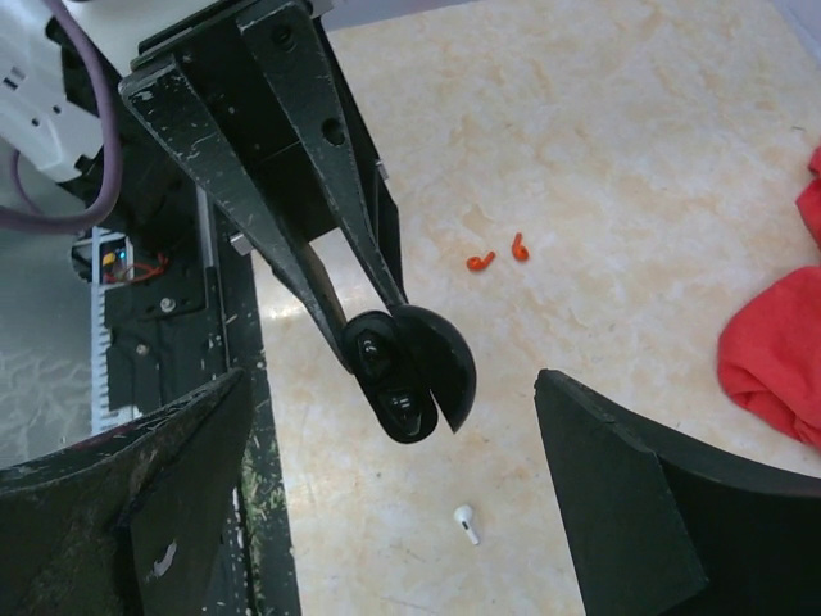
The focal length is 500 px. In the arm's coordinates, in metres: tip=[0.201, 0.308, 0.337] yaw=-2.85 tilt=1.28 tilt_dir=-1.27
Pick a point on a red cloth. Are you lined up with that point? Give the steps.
Red cloth: at (771, 340)
Where the gripper would land if lowered straight down: (398, 395)
Offset right in the picture ≈ 0.329 m
Offset up in the picture ≈ 0.114 m
Picture right, in the arm's axes = (cos(yaw), sin(yaw)) = (cos(-2.85), sin(-2.85)) = (-0.958, -0.287)
Picture up, in the arm's axes = (-sin(yaw), cos(yaw)) = (0.287, -0.958)
Move = offset right * picture right + offset up * picture up = 0.329 * (-0.958, -0.287) + 0.114 * (0.287, -0.958) = (-0.282, -0.204) m
New position = tip + move = (0.201, 0.308) + (-0.282, -0.204) = (-0.081, 0.104) m
Length of the move = sqrt((-0.282)^2 + (-0.204)^2) = 0.348 m
Lined up (within 0.02 m)? 0.348 >= 0.02, so no
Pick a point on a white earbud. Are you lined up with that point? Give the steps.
White earbud: at (463, 516)
Where the gripper would land if lowered straight down: (398, 395)
Offset right in the picture ≈ 0.051 m
Offset up in the picture ≈ -0.031 m
Picture right, in the arm's axes = (cos(yaw), sin(yaw)) = (cos(-2.85), sin(-2.85)) = (-0.958, -0.287)
Picture up, in the arm's axes = (-sin(yaw), cos(yaw)) = (0.287, -0.958)
Move = offset right * picture right + offset up * picture up = 0.051 * (-0.958, -0.287) + (-0.031) * (0.287, -0.958) = (-0.058, 0.015) m
New position = tip + move = (0.201, 0.308) + (-0.058, 0.015) = (0.143, 0.323) m
Length of the move = sqrt((-0.058)^2 + 0.015^2) = 0.060 m
Lined up (within 0.02 m)? 0.060 >= 0.02, so no
